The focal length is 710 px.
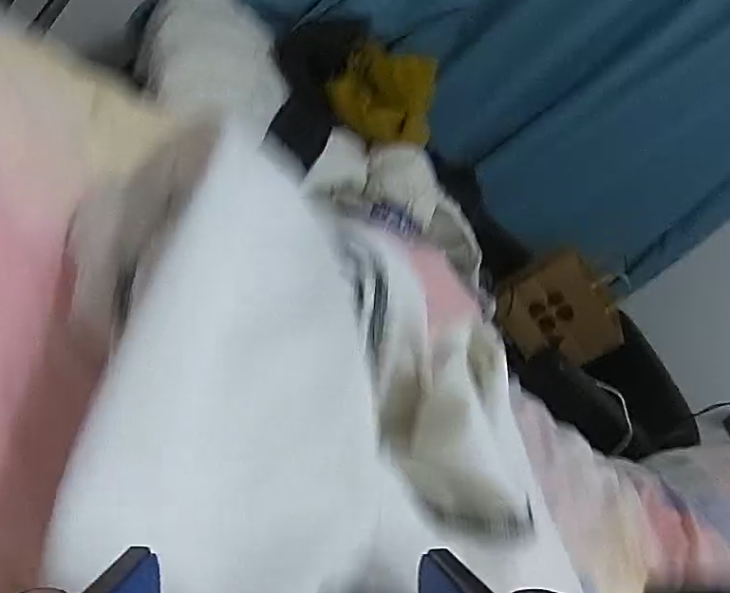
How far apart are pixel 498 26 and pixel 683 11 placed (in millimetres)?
583

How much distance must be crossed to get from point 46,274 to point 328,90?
1.098 m

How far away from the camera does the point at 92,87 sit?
613mm

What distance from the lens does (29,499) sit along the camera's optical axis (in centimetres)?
31.6

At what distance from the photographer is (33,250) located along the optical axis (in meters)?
0.423

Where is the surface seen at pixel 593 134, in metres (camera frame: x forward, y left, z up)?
(1.983, -0.677, 0.491)

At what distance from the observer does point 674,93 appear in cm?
195.4

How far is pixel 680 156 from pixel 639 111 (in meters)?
0.228

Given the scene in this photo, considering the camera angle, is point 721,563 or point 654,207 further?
point 654,207

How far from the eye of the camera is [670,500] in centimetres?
117.4

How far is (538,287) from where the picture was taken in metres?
1.957

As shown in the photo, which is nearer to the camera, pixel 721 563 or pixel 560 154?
pixel 721 563

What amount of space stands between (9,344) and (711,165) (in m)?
2.242

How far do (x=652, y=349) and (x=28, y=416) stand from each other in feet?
6.409

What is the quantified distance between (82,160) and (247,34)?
920 millimetres

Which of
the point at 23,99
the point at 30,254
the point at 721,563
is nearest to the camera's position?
the point at 30,254

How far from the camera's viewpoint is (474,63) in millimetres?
1818

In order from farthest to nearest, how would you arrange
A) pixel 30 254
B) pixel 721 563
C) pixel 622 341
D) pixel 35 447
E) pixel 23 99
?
pixel 622 341 → pixel 721 563 → pixel 23 99 → pixel 30 254 → pixel 35 447

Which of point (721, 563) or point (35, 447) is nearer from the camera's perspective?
point (35, 447)

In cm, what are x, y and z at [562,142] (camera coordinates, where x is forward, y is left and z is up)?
(198.7, -57.8, 45.8)

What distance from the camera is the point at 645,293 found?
7.532 feet

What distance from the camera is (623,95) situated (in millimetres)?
1939

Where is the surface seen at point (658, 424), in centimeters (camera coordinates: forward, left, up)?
(175.5, -79.0, -31.9)
